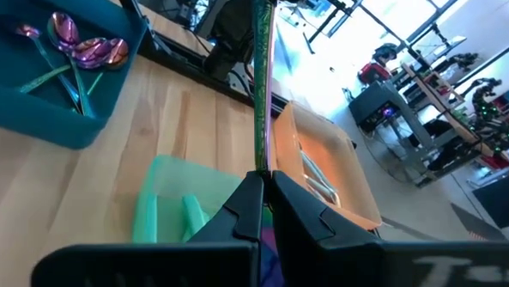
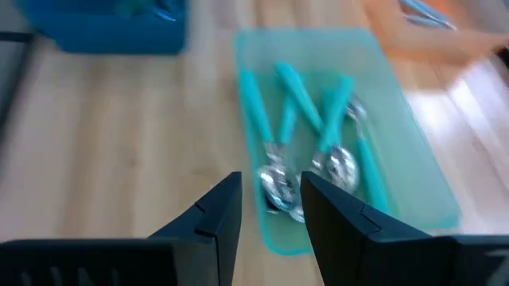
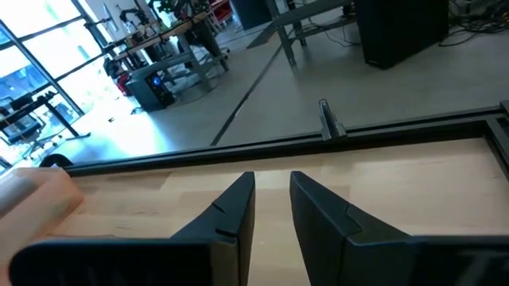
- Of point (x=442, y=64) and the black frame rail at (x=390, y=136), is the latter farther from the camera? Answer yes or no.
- no
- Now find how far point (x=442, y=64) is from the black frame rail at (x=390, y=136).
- around 78.5 inches
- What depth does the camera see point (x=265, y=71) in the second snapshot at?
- around 14.3 inches
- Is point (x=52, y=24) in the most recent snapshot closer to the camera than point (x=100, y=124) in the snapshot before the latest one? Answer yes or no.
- no
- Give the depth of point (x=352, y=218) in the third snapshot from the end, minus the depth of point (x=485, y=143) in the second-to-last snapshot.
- 4.8 inches
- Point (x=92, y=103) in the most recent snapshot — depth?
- around 187.2 inches
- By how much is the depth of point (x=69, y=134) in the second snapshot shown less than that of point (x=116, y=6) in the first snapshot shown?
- 5.5 inches
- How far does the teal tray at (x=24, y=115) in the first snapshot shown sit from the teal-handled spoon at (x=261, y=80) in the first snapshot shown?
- around 11.4 inches
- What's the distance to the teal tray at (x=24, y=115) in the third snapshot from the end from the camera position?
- around 10.7 inches
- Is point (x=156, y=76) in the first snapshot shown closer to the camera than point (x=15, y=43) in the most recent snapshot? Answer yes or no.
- yes
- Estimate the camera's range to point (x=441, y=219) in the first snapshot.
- around 128.2 inches
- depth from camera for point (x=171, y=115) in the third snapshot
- around 128.4 inches
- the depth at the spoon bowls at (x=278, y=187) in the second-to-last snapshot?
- around 10.6 inches
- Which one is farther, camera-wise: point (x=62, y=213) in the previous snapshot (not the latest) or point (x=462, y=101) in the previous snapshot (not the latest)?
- point (x=462, y=101) in the previous snapshot (not the latest)
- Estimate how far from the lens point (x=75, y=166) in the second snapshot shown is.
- around 10.8 inches
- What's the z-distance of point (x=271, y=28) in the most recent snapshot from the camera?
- around 180.5 inches
